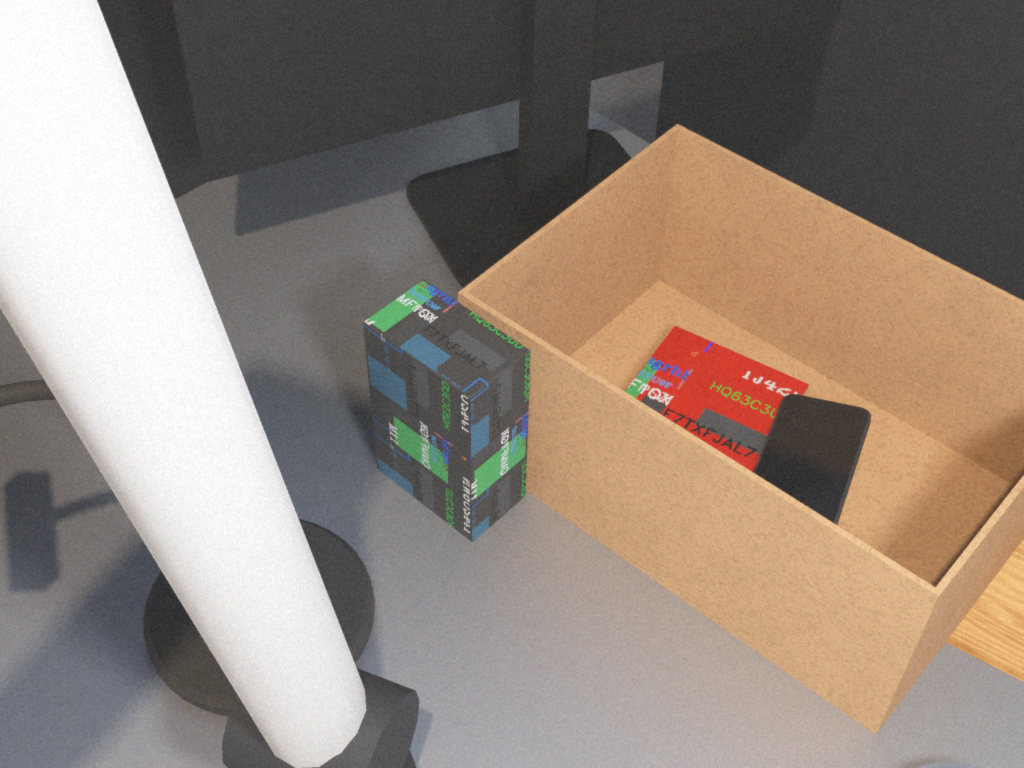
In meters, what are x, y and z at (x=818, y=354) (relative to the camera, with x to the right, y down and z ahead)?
(0.254, -0.024, 1.117)

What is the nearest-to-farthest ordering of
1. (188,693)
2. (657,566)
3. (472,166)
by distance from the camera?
1. (188,693)
2. (657,566)
3. (472,166)

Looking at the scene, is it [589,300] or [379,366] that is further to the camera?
[589,300]

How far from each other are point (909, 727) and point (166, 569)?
0.571 m

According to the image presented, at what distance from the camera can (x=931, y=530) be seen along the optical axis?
1.022m

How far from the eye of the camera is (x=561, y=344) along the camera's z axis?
1.113 meters

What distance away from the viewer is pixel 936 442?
1080 mm

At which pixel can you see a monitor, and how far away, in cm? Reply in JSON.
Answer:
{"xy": [439, 70], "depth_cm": 109.6}

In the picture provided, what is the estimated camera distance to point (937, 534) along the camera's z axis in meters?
1.019

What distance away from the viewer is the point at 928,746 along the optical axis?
2.973 feet

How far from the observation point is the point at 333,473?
1.055 metres

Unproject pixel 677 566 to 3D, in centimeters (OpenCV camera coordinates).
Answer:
(11.8, 13.0, 95.9)

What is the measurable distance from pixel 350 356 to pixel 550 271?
8.17 inches

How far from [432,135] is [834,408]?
0.510 m

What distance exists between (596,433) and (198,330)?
52.0 cm

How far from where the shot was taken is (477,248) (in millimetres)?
1216

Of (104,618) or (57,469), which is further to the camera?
(57,469)

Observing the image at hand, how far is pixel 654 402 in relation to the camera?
1.083m
